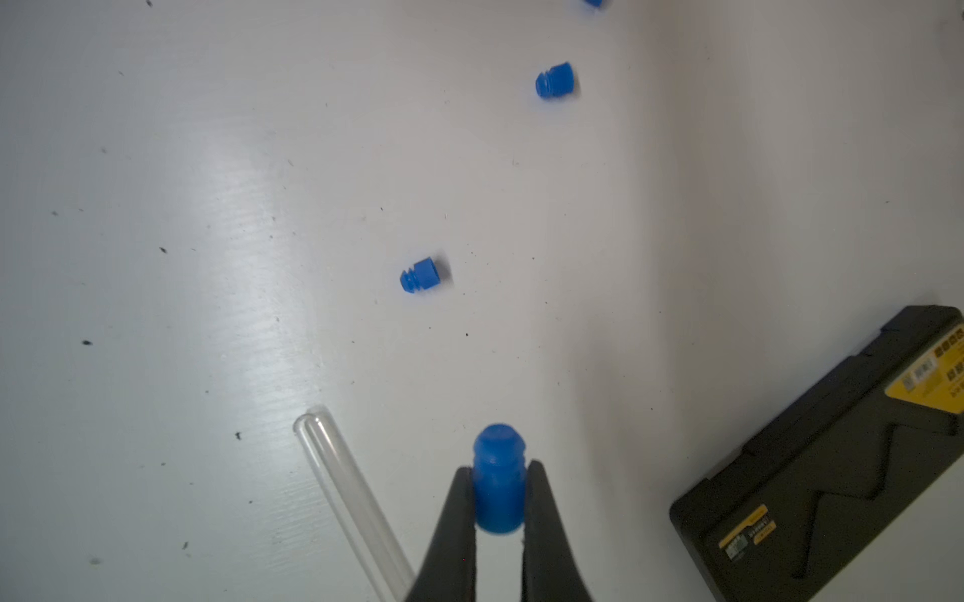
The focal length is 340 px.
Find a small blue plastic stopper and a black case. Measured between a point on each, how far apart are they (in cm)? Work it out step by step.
Small blue plastic stopper: pixel (554, 82), depth: about 21.0 cm
Black case: pixel (774, 523), depth: about 22.2 cm
Offset across the image: about 30.2 cm
Depth offset = 22.2 - 21.0 = 1.2 cm
Total distance = sqrt(offset across the image^2 + depth offset^2) = sqrt(30.2^2 + 1.2^2) = 30.2 cm
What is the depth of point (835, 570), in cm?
22.8
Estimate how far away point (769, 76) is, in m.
0.25
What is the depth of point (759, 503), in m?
0.22
